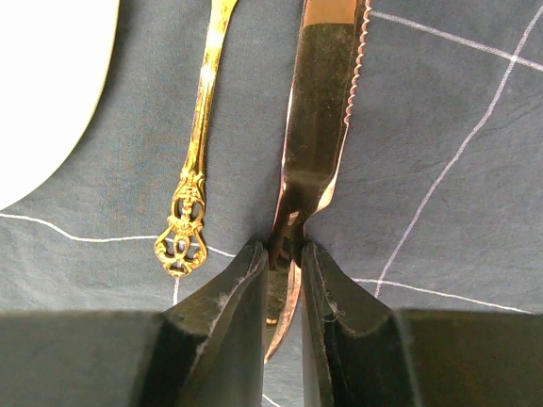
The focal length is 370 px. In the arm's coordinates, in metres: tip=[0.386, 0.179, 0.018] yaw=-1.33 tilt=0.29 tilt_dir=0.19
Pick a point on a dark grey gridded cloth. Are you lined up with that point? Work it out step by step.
Dark grey gridded cloth: at (483, 167)
Spot straight below the gripper: (285, 248)
Offset right in the image ≈ 0.070 m
Offset up in the image ≈ 0.037 m
Image right, in the arm's axes = (cos(yaw), sin(yaw)) = (cos(-1.33), sin(-1.33)) = (0.238, -0.971)
Image up, in the arm's axes = (-sin(yaw), cos(yaw)) = (0.971, 0.238)
Move = offset right × image right + offset up × image up = 0.070 × (0.238, -0.971) + 0.037 × (0.971, 0.238) = (0.053, -0.059) m
Goal = tip + move = (0.386, 0.179) + (0.053, -0.059) = (0.439, 0.120) m
Distance to move = √(0.053² + (-0.059)²) = 0.079 m
Lined up (within 0.02 m)? 0.079 ≥ 0.02, so no
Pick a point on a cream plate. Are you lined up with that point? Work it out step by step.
Cream plate: at (40, 73)
Spot straight below the gripper: (285, 248)
Offset right in the image ≈ -0.069 m
Offset up in the image ≈ 0.071 m
Image right, in the arm's axes = (cos(yaw), sin(yaw)) = (cos(-1.33), sin(-1.33)) = (0.238, -0.971)
Image up, in the arm's axes = (-sin(yaw), cos(yaw)) = (0.971, 0.238)
Move = offset right × image right + offset up × image up = -0.069 × (0.238, -0.971) + 0.071 × (0.971, 0.238) = (0.053, 0.084) m
Goal = tip + move = (0.386, 0.179) + (0.053, 0.084) = (0.439, 0.263) m
Distance to move = √(0.053² + 0.084²) = 0.099 m
Lined up (within 0.02 m)? 0.099 ≥ 0.02, so no
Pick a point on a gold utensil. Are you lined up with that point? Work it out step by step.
Gold utensil: at (202, 139)
Spot straight below the gripper: (285, 248)
Offset right in the image ≈ -0.028 m
Offset up in the image ≈ 0.047 m
Image right, in the arm's axes = (cos(yaw), sin(yaw)) = (cos(-1.33), sin(-1.33)) = (0.238, -0.971)
Image up, in the arm's axes = (-sin(yaw), cos(yaw)) = (0.971, 0.238)
Move = offset right × image right + offset up × image up = -0.028 × (0.238, -0.971) + 0.047 × (0.971, 0.238) = (0.039, 0.038) m
Goal = tip + move = (0.386, 0.179) + (0.039, 0.038) = (0.425, 0.217) m
Distance to move = √(0.039² + 0.038²) = 0.054 m
Lined up (within 0.02 m)? 0.054 ≥ 0.02, so no
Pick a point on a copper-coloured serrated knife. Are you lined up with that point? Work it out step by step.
Copper-coloured serrated knife: at (323, 103)
Spot straight below the gripper: (285, 248)
Offset right in the image ≈ 0.012 m
Offset up in the image ≈ 0.061 m
Image right, in the arm's axes = (cos(yaw), sin(yaw)) = (cos(-1.33), sin(-1.33)) = (0.238, -0.971)
Image up, in the arm's axes = (-sin(yaw), cos(yaw)) = (0.971, 0.238)
Move = offset right × image right + offset up × image up = 0.012 × (0.238, -0.971) + 0.061 × (0.971, 0.238) = (0.062, 0.003) m
Goal = tip + move = (0.386, 0.179) + (0.062, 0.003) = (0.448, 0.182) m
Distance to move = √(0.062² + 0.003²) = 0.062 m
Lined up (within 0.02 m)? 0.062 ≥ 0.02, so no
